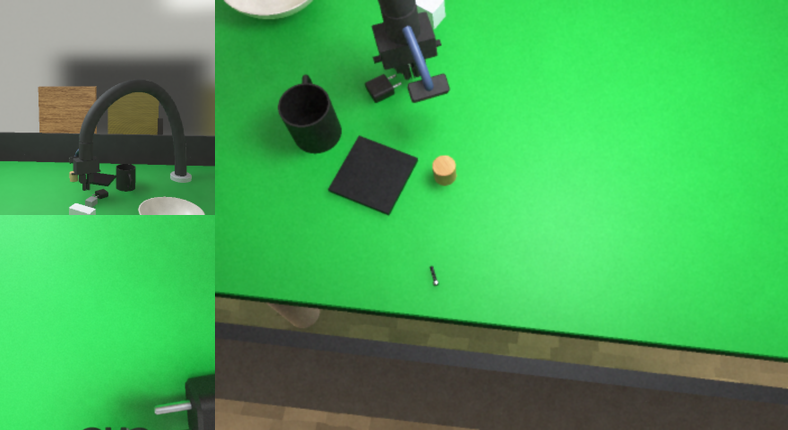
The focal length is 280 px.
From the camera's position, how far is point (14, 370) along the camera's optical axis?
5.13 inches

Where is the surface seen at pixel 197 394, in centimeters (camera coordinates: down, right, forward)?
(3.1, 3.9, 12.0)

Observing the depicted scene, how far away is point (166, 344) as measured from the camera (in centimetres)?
12.7

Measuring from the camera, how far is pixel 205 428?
120 millimetres

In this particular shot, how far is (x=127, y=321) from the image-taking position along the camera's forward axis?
0.121 meters

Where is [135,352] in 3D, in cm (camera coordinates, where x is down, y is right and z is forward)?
(1.4, 1.3, 12.8)

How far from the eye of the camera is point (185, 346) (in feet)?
0.419

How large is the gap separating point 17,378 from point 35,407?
0.066 feet

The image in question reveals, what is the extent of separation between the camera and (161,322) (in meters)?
0.122

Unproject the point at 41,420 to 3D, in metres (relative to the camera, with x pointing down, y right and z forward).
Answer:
(0.052, -0.035, 0.145)

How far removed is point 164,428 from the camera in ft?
0.492

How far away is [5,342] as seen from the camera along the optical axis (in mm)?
124

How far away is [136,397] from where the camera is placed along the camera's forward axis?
0.140m
